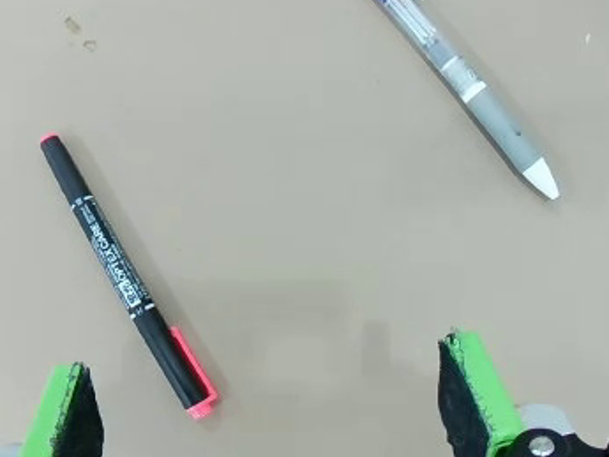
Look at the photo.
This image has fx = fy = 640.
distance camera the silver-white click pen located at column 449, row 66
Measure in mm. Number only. 240
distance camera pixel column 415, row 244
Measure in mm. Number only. 245
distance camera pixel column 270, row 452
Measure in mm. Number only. 246
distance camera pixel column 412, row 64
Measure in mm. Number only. 249
